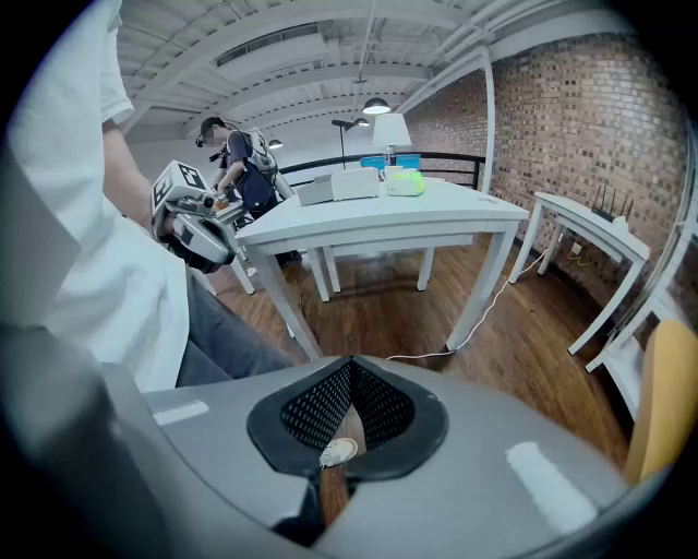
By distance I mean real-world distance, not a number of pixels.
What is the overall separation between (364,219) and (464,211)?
0.231 metres

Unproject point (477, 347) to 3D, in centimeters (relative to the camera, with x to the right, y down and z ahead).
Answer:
(72.4, 41.0, 76.5)

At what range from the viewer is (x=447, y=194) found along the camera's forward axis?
0.446m

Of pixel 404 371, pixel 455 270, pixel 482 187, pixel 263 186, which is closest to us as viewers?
pixel 404 371

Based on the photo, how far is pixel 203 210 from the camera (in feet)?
0.676

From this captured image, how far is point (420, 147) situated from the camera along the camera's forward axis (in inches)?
132.92

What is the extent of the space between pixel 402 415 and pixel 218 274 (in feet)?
8.229

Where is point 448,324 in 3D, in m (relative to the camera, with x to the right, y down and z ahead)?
(0.621, 0.308, 0.932)

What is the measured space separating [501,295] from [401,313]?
82.6cm

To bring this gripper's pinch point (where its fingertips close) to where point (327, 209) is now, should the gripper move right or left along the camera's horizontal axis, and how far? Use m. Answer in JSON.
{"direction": "left", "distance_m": 0.053}

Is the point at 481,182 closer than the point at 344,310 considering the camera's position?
No

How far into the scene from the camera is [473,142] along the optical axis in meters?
1.765

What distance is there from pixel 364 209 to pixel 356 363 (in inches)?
13.77

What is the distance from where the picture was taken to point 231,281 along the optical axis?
1668 mm

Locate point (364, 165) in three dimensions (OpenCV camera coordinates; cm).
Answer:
(9.8, -76.2, 101.1)

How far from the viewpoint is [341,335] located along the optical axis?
0.987 m

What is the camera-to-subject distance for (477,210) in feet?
1.045

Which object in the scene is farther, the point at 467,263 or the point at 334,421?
the point at 467,263

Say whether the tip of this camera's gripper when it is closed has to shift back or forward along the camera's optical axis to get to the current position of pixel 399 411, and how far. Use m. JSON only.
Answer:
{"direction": "back", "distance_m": 0.046}

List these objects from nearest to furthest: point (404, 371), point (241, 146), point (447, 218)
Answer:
point (404, 371), point (447, 218), point (241, 146)

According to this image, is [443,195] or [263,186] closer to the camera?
[443,195]

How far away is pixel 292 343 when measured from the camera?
3.218 feet

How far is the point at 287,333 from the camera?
1.047m

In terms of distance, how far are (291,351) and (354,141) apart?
603.0cm

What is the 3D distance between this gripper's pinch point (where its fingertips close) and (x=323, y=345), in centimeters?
93.3

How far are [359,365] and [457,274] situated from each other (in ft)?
4.930

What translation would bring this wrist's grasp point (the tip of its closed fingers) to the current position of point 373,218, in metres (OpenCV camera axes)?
(0.055, -0.172, 0.225)
